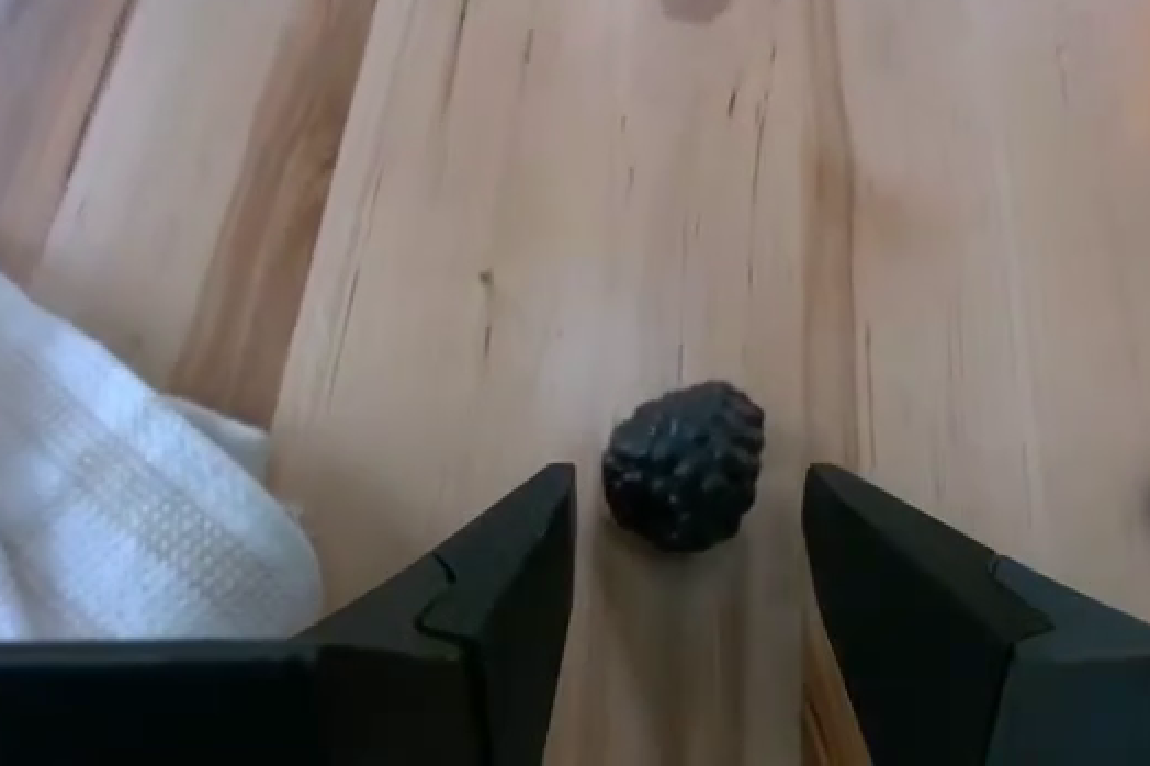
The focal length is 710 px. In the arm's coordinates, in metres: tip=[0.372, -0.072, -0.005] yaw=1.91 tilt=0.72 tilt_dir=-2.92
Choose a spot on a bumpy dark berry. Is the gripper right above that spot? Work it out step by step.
Bumpy dark berry: pixel (685, 466)
Where the gripper would land: (704, 501)
Error right in the picture ~ -0.004 m
Error up in the picture ~ 0.004 m
Picture right, in the arm's axes = (cos(yaw), sin(yaw)) = (cos(1.91), sin(1.91)) = (-0.333, 0.943)
Picture up, in the arm's axes = (-sin(yaw), cos(yaw)) = (-0.943, -0.333)
Move = error right * picture right + error up * picture up = -0.004 * (-0.333, 0.943) + 0.004 * (-0.943, -0.333) = (-0.002, -0.005) m
Target = tip + move = (0.372, -0.072) + (-0.002, -0.005) = (0.370, -0.077) m
Distance to move = sqrt((-0.002)**2 + (-0.005)**2) = 0.005 m
Lined up (within 0.02 m)? 0.005 < 0.02, so yes
